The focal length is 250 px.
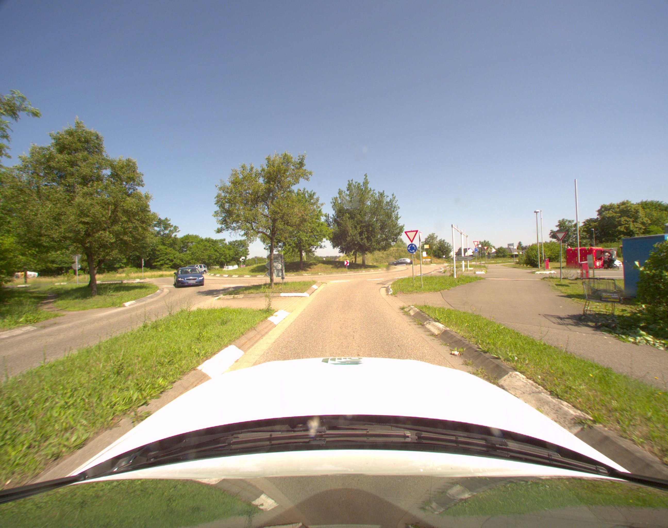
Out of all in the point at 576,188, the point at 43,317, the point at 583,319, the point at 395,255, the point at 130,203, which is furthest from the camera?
the point at 395,255

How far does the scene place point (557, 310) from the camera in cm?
759

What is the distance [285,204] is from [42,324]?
884 cm

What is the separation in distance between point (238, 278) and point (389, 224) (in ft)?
61.6

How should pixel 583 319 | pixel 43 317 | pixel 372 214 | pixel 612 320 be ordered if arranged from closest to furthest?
pixel 612 320 → pixel 583 319 → pixel 43 317 → pixel 372 214

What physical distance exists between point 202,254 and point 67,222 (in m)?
42.6

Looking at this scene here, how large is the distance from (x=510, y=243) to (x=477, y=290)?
32288 mm

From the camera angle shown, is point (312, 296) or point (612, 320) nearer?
point (612, 320)

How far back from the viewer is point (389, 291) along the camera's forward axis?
12026mm

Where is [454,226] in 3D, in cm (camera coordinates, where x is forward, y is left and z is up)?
(1900, -883, 269)

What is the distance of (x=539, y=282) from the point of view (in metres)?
14.4

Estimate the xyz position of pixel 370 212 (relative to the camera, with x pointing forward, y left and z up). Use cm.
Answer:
(2920, -377, 574)

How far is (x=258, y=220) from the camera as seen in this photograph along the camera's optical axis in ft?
35.2

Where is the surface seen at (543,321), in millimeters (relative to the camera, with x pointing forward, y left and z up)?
(6489, -5324, -1511)

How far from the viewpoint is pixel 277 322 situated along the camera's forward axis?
21.0ft

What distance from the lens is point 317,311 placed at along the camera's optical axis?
8.07 meters

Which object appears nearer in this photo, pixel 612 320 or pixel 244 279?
pixel 612 320

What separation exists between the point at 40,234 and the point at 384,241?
29964mm

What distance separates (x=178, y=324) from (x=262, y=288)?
766cm

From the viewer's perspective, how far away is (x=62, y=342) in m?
5.37

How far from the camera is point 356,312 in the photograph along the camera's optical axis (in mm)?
7609

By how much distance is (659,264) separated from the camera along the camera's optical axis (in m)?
5.95

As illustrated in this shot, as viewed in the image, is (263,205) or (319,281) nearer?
(263,205)
